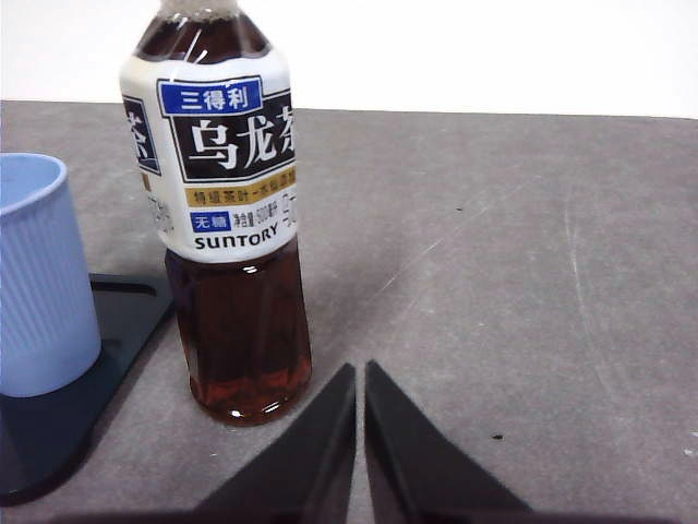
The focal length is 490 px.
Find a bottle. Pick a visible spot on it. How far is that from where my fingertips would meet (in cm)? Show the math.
Where the fingertips would meet: pixel (361, 378), depth ~ 12.3 cm
Bottle: pixel (207, 87), depth ~ 15.8 cm
Ahead = object depth - fingertip depth = 15.8 - 12.3 = 3.5 cm
Right of the fingertips ~ -4.9 cm
Down from the fingertips ~ -8.5 cm
Straight-line distance = sqrt(ahead**2 + right**2 + down**2) = sqrt(3.5**2 + (-4.9)**2 + (-8.5)**2) = 10.4 cm
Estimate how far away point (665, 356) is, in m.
0.288
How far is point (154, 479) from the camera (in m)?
0.221
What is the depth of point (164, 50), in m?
0.159
